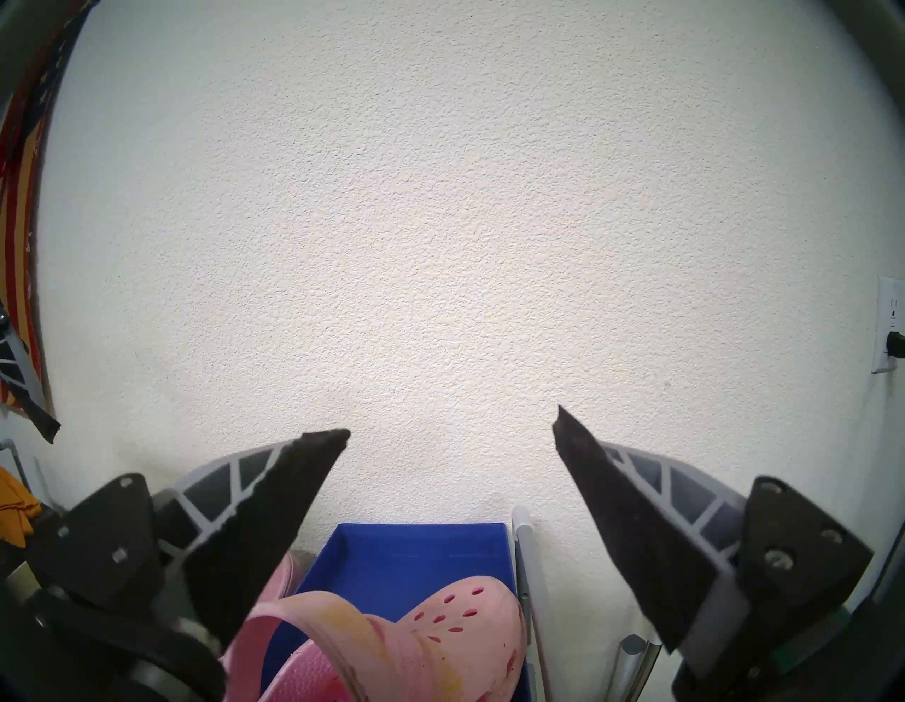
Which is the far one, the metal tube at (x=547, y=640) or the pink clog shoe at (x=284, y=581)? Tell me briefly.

I'd go with the pink clog shoe.

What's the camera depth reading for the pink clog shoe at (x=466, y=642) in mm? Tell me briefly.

The camera is 150 millimeters from the pink clog shoe at (x=466, y=642).

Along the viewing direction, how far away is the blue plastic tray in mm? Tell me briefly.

Roughly 309 millimeters.

